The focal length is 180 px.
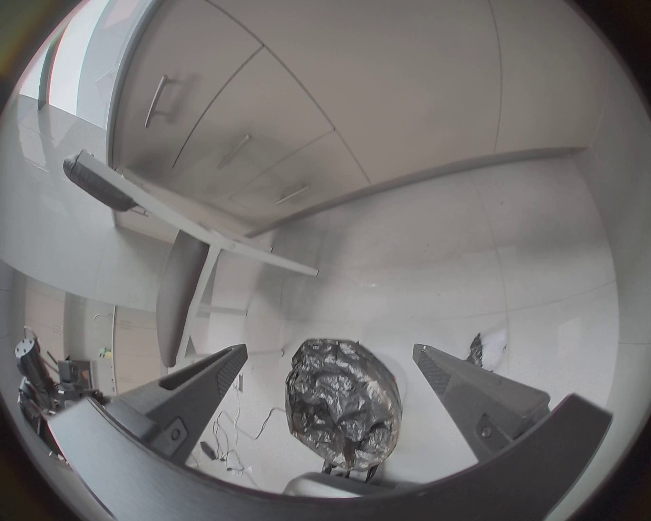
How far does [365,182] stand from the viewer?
0.51 metres

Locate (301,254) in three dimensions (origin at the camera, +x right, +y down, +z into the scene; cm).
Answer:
(-10.8, -2.5, 75.9)

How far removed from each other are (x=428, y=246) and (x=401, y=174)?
8.97 inches

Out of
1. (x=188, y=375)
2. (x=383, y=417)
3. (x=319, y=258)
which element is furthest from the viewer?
(x=319, y=258)

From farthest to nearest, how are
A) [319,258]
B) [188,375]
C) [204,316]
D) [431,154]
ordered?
[204,316] > [319,258] > [431,154] > [188,375]

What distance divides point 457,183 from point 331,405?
0.70 meters

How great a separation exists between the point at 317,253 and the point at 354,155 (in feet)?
1.32

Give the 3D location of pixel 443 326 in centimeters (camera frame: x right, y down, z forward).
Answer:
(31.9, 17.8, 40.7)

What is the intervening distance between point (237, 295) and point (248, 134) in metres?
0.88

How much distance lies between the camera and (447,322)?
0.40m

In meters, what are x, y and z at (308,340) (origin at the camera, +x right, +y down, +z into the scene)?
(-0.039, 0.178, 0.371)

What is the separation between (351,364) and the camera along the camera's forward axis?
0.915 feet

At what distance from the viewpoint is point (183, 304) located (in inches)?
13.20

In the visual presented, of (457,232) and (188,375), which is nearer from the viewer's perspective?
(188,375)

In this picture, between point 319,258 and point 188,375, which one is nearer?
point 188,375

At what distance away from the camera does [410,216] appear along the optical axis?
0.54m

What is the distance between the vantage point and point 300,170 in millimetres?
464

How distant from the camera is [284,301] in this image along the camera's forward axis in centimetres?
74.4

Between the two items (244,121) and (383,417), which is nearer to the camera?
(383,417)

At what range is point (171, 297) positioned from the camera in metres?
0.37

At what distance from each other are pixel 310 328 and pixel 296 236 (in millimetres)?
412

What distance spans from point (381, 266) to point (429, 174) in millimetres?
355

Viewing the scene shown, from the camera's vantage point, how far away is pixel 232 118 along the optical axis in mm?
289
